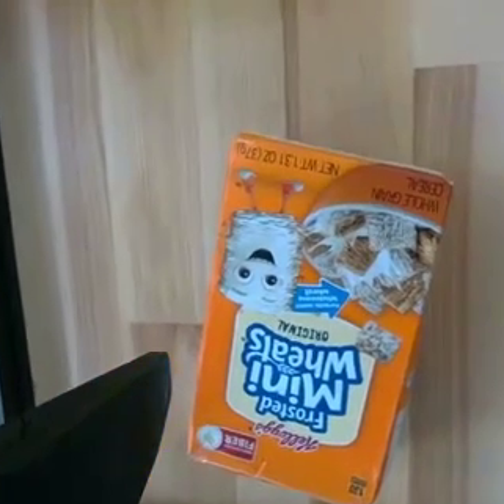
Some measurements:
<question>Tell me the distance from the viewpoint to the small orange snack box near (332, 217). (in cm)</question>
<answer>16.4 centimeters</answer>
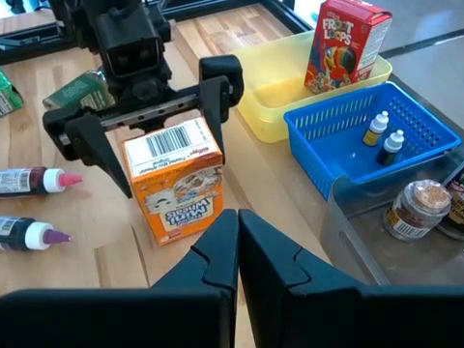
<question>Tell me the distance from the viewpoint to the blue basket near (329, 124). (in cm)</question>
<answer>39.3 centimeters</answer>
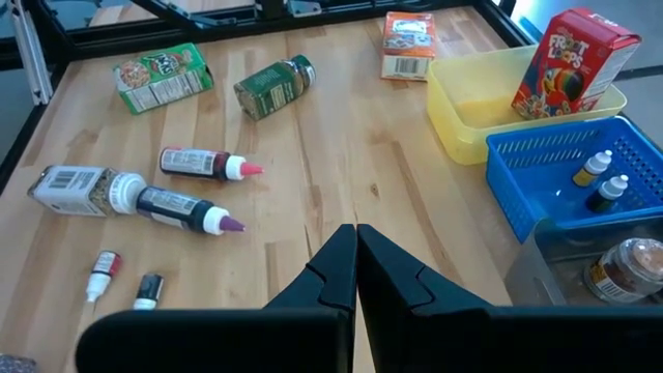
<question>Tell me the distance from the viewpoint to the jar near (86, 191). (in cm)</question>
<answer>34.9 centimeters</answer>
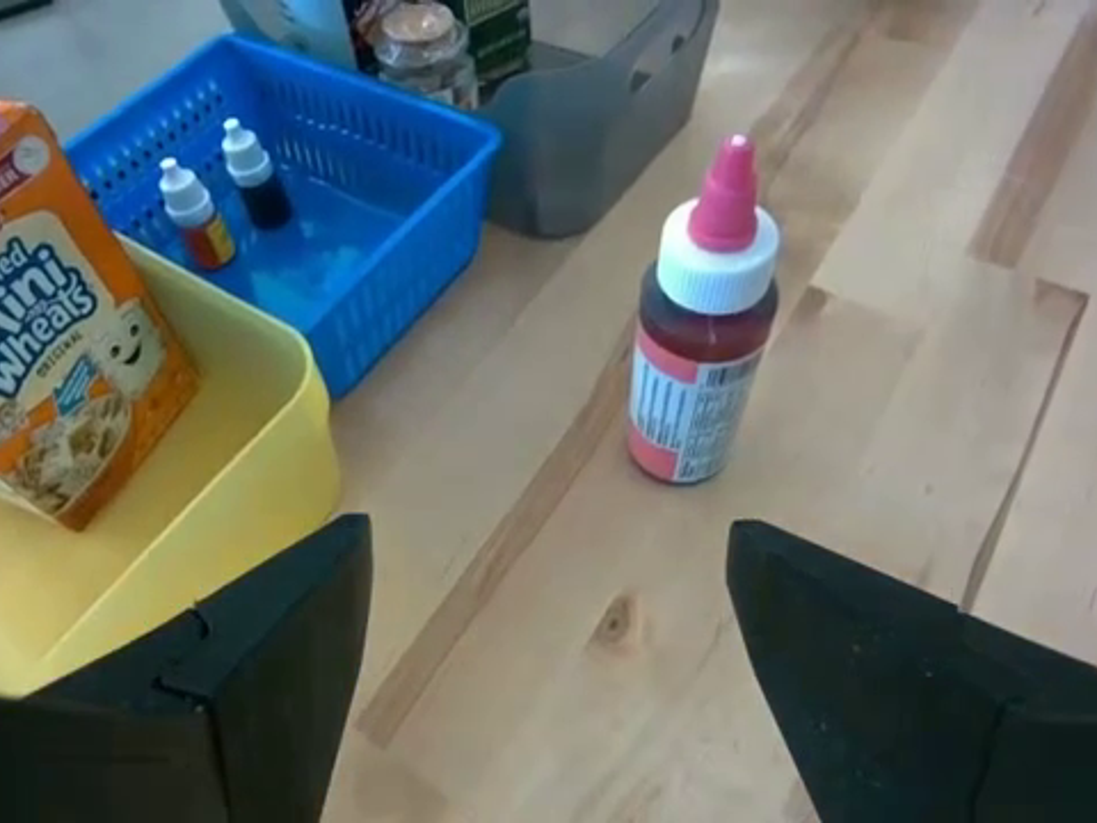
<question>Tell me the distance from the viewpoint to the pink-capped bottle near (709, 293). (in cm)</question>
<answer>17.4 centimeters</answer>
